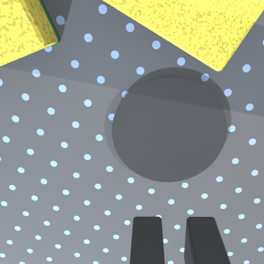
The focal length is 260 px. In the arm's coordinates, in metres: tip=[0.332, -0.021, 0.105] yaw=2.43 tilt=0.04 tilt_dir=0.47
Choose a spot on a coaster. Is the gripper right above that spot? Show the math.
Coaster: at (169, 129)
Where the gripper would land: (162, 124)
Error right in the image ~ 0.005 m
Error up in the image ~ -0.005 m
Image right, in the arm's axes = (cos(yaw), sin(yaw)) = (cos(2.43), sin(2.43)) = (-0.757, 0.653)
Image up, in the arm's axes = (-sin(yaw), cos(yaw)) = (-0.653, -0.757)
Move = error right * image right + error up * image up = 0.005 * (-0.757, 0.653) + (-0.005) * (-0.653, -0.757) = (-0.001, 0.007) m
New position = tip + move = (0.332, -0.021) + (-0.001, 0.007) = (0.331, -0.014) m
Distance to move = sqrt((-0.001)**2 + 0.007**2) = 0.007 m
Lined up (within 0.02 m)? 0.007 < 0.02, so yes
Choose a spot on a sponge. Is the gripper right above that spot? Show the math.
Sponge: at (6, 30)
Where the gripper would land: (162, 124)
Error right in the image ~ -0.097 m
Error up in the image ~ 0.071 m
Image right, in the arm's axes = (cos(yaw), sin(yaw)) = (cos(2.43), sin(2.43)) = (-0.757, 0.653)
Image up, in the arm's axes = (-sin(yaw), cos(yaw)) = (-0.653, -0.757)
Move = error right * image right + error up * image up = -0.097 * (-0.757, 0.653) + 0.071 * (-0.653, -0.757) = (0.027, -0.117) m
New position = tip + move = (0.332, -0.021) + (0.027, -0.117) = (0.359, -0.138) m
Distance to move = sqrt(0.027**2 + (-0.117)**2) = 0.120 m
Lined up (within 0.02 m)? 0.120 >= 0.02, so no
